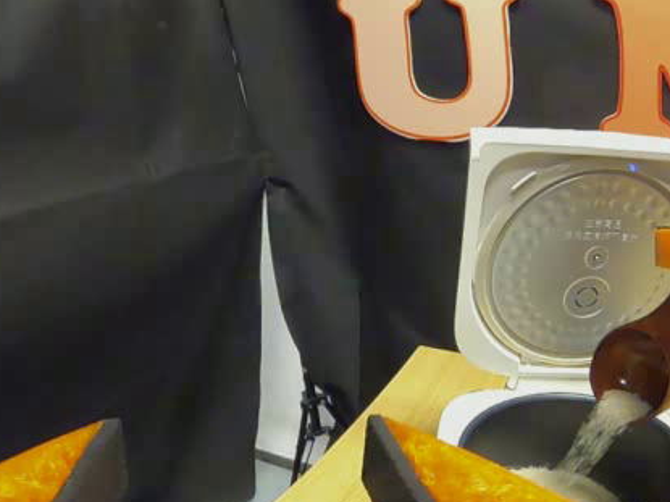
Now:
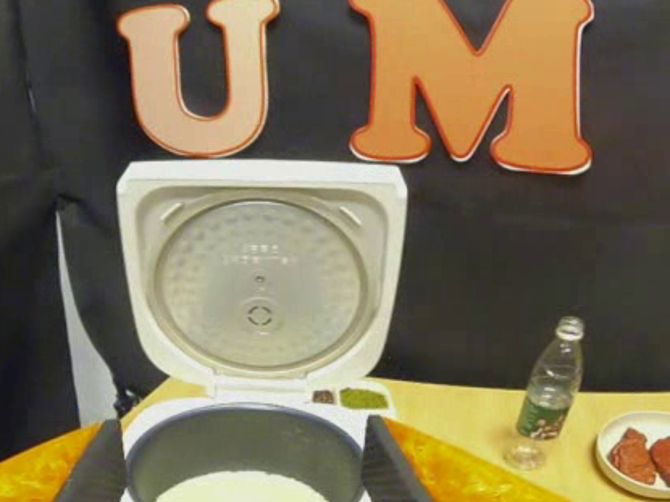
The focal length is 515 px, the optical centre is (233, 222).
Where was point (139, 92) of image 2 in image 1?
[364, 72]
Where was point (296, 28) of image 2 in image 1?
[537, 11]
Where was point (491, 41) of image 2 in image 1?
out of view
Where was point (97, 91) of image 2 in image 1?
[306, 72]
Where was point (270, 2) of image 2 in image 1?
out of view
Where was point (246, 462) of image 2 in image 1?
[536, 459]
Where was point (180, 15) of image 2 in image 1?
out of view
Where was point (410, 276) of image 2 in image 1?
hidden
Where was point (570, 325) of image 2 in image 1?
out of view
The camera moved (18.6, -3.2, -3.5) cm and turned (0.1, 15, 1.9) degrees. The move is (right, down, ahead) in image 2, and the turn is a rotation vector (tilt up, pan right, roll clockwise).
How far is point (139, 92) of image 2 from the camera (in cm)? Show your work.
In image 1: (364, 72)
Lens distortion: too large to triangulate
Depth ~ 100.7 cm
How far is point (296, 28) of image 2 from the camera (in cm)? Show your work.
In image 1: (537, 11)
Lens distortion: too large to triangulate
Depth ~ 79.6 cm
